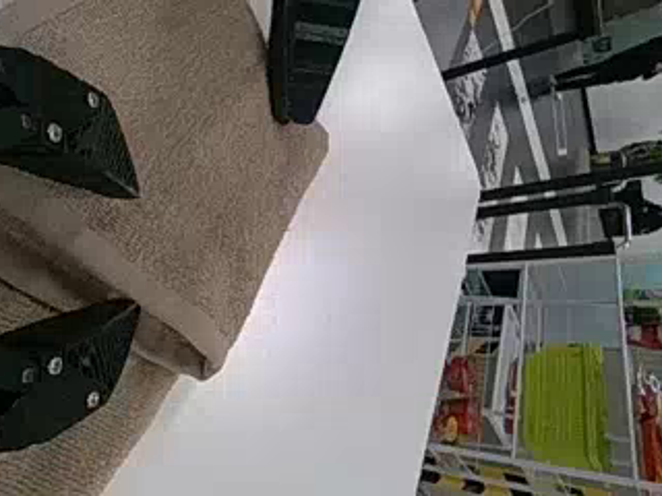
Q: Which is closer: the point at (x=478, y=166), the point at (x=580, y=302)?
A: The point at (x=580, y=302).
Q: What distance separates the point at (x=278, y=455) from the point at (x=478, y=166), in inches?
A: 145.5 inches or so.
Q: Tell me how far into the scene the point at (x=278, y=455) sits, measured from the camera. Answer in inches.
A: Roughly 11.3 inches.
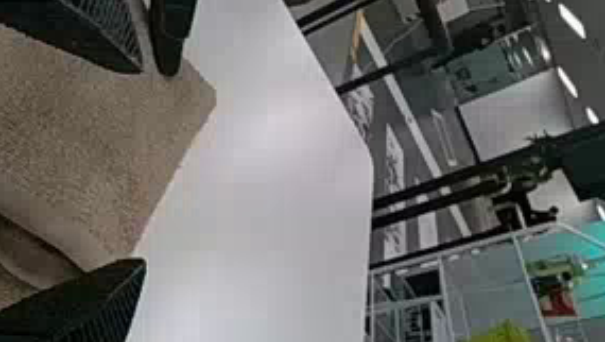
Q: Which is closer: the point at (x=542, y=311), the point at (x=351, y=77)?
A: The point at (x=542, y=311).
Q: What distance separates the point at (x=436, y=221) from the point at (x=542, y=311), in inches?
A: 146.2 inches or so.
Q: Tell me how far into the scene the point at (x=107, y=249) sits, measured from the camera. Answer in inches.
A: Roughly 8.8 inches.
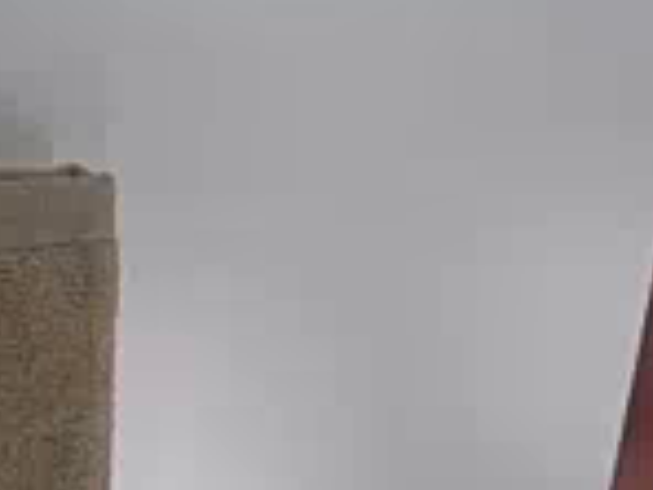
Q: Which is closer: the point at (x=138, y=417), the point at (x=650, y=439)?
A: The point at (x=138, y=417).
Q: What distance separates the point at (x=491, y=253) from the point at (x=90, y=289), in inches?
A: 8.1 inches or so.
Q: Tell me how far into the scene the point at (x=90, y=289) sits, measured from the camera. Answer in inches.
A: Roughly 9.6 inches.
